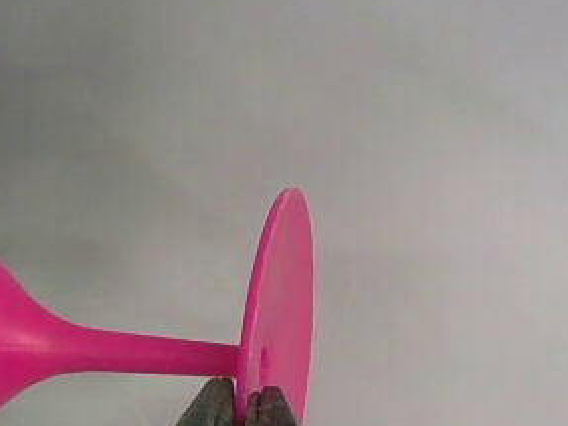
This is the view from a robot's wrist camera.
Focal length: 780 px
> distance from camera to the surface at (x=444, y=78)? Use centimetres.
30.7cm
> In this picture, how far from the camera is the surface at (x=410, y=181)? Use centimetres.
30.5cm
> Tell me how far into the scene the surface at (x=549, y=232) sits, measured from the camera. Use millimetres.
271mm
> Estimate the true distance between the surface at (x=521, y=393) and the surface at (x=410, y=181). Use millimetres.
91mm
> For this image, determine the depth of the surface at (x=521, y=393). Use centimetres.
26.4cm
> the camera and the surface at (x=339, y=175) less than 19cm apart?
No
